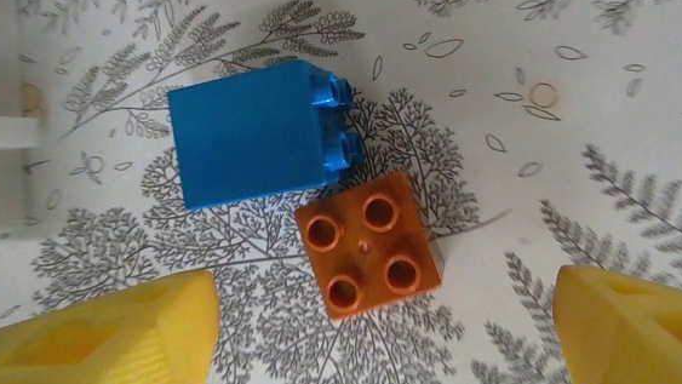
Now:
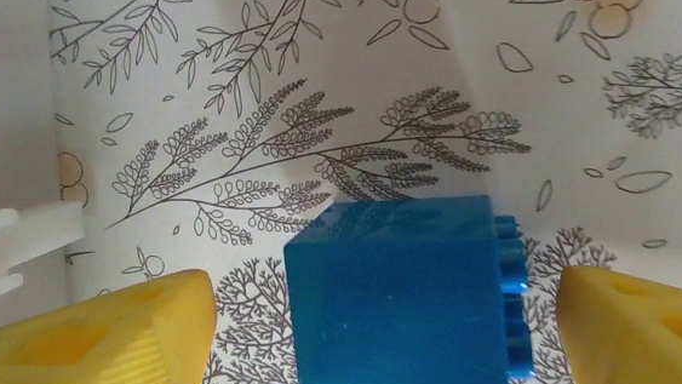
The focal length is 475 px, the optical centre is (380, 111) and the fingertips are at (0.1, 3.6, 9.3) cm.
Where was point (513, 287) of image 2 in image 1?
[323, 101]
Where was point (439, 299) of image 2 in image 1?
[271, 107]
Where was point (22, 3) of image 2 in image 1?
out of view
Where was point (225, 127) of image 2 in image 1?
[149, 48]
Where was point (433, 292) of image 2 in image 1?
[267, 103]
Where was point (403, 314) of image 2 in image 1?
[249, 122]
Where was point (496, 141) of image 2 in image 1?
[340, 32]
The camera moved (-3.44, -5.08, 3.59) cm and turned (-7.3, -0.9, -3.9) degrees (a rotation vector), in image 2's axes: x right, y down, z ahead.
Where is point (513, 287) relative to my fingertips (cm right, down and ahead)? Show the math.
Match in image 1: (323, 101)
Lens distortion: small
Without the rotation = (323, 101) rotated by (7.3, 0.9, 3.9) degrees = (333, 36)
Shift in y = 36 - 287 = -251 px
Pixels from centre = 36 - 111 = -75 px
Depth = (focal length × move down - pixels from centre × move ahead) / shift = (475 × (-5.08) - (-75) × 3.59) / (-251) = (-2413 - (-269.25)) / (-251) = -2143.75 / (-251) = 8.5 cm
Right of the camera = (x - centre x) × depth / focal length = (513 - 380) × 8.5 / 475 = 2.4 cm
Down from the camera = (y - centre y) × depth / focal length = (287 - 111) × 8.5 / 475 = 3.1 cm
Offset = (right, down, depth) - fingertips = (2.4, 3.1, 8.5) - (0.1, 3.6, 9.3) = (2.3, -0.5, -0.8) cm
If I closed now, would that point be between the fingertips? maybe
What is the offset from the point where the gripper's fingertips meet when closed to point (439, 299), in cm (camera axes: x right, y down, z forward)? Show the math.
Match in image 1: (271, 107)
Lens distortion: small
Without the rotation = (271, 107) rotated by (7.3, 0.9, 3.9) degrees = (280, 39)
Shift in y = 39 - 299 = -260 px
Pixels from centre = 39 - 111 = -72 px
Depth = (focal length × move down - pixels from centre × move ahead) / shift = (475 × (-5.08) - (-72) × 3.59) / (-260) = (-2413 - (-258.48)) / (-260) = -2154.52 / (-260) = 8.3 cm
Right of the camera = (x - centre x) × depth / focal length = (439 - 380) × 8.3 / 475 = 1.0 cm
Down from the camera = (y - centre y) × depth / focal length = (299 - 111) × 8.3 / 475 = 3.3 cm
Offset = (right, down, depth) - fingertips = (1.0, 3.3, 8.3) - (0.1, 3.6, 9.3) = (0.9, -0.3, -1.0) cm
If I closed now, would that point be between the fingertips? yes
